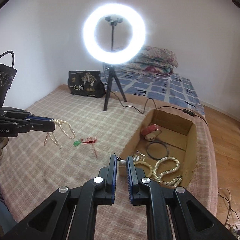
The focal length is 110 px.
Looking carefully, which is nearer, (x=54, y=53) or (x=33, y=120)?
(x=33, y=120)

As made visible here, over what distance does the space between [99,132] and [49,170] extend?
0.689 feet

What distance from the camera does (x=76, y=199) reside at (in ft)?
0.20

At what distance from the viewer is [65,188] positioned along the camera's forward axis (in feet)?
0.21

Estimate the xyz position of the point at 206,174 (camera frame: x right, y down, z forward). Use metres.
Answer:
(0.253, 0.153, 0.229)

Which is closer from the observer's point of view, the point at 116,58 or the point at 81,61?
the point at 116,58

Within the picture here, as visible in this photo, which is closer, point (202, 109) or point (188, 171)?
point (188, 171)

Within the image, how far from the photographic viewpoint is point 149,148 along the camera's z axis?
12.95 inches

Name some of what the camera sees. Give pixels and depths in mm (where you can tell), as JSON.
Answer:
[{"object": "round silvery pearl earring", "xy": [122, 163]}, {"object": "open brown cardboard box", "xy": [189, 146], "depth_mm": 300}, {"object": "pink checked woollen blanket", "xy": [44, 166], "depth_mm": 264}]

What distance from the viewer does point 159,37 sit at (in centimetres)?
116.4

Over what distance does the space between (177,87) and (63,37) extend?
1.02 metres

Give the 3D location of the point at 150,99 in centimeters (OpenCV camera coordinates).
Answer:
(16.8, -11.8, 60.9)

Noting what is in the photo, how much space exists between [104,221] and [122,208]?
52 millimetres

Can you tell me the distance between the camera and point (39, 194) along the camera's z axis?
19.1 centimetres

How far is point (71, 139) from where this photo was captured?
357 mm

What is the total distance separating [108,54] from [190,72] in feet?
4.54

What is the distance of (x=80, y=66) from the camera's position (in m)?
0.90

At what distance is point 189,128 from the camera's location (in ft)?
1.17
